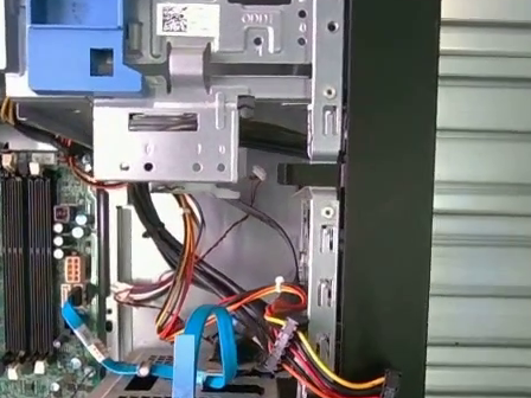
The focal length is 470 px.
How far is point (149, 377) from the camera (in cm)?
29.4
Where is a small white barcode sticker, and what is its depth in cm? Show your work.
Position in the image: (185, 19)
Endpoints: (157, 20), (218, 20)
Size in pixels = 218 − 157 = 61 px
Actual size ≈ 2.5 cm
Depth = focal length × actual size ÷ size in pixels = 470 × 2.5 ÷ 61 = 19.3 cm
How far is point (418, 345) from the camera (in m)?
0.190
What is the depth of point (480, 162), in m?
0.356
